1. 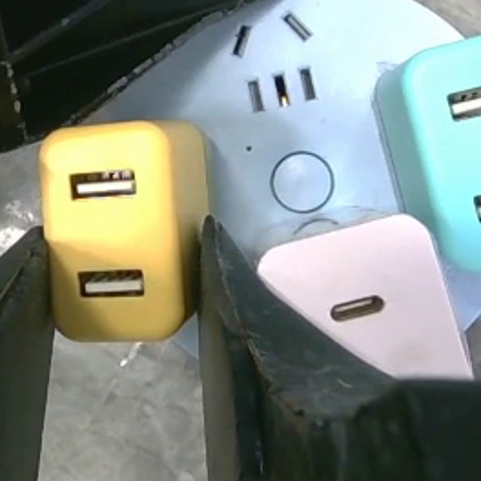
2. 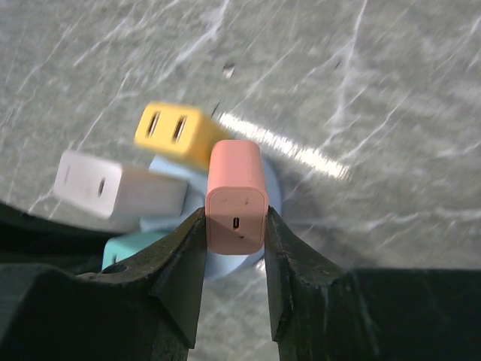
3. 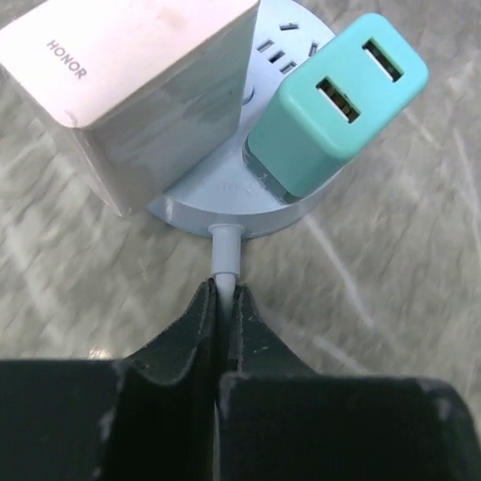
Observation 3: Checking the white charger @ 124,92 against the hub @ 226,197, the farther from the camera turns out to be the hub.
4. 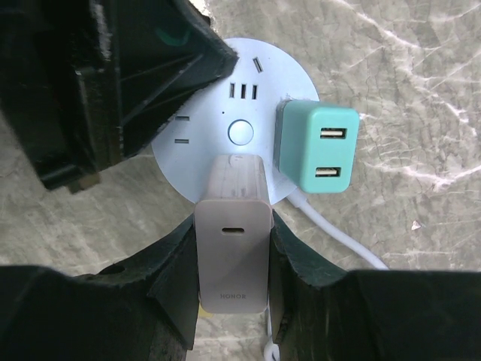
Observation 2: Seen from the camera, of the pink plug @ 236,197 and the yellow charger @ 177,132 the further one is the yellow charger.
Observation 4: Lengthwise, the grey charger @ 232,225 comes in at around 76 millimeters.
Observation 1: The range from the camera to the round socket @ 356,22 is 165 millimeters.
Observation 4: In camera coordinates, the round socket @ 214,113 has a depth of 160 millimeters.
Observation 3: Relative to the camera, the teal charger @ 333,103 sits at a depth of 102 millimeters.
